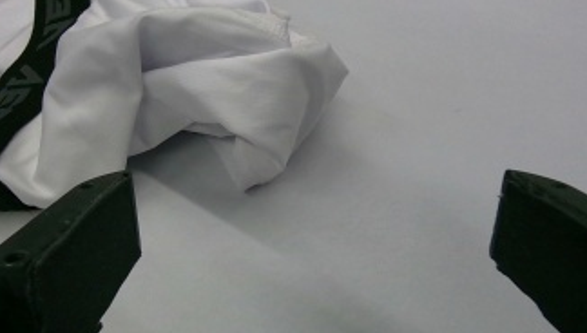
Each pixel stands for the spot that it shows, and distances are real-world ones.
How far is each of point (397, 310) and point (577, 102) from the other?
163 millimetres

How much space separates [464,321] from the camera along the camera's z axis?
0.135m

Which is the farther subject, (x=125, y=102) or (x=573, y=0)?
(x=573, y=0)

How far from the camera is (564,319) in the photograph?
0.078 meters

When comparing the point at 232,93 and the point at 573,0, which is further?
the point at 573,0

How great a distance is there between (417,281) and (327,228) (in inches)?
1.49

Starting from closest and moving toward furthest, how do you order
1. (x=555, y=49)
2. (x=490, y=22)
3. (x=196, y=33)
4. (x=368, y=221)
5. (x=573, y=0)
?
(x=196, y=33) < (x=368, y=221) < (x=555, y=49) < (x=490, y=22) < (x=573, y=0)

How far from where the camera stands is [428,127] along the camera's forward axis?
0.197 metres

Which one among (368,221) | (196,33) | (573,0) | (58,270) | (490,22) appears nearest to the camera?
(58,270)

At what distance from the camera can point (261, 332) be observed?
0.130 metres

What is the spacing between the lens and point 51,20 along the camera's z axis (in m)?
0.205

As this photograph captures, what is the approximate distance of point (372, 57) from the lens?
238 mm

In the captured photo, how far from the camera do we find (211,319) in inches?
5.20

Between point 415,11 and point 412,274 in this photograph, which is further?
point 415,11

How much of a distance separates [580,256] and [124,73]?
0.464ft

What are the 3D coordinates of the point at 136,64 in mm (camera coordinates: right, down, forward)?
(-57, -37, 141)

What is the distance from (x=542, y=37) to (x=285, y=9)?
0.557 ft

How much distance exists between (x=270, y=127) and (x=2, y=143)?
10.5cm

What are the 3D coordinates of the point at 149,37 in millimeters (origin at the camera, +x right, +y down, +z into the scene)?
(-52, -47, 139)

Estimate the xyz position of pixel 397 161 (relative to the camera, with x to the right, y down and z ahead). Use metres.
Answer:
(0.047, -0.002, 0.181)

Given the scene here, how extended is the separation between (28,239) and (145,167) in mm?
117

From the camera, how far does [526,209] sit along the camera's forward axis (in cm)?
8.4

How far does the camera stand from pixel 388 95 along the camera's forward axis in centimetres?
21.4
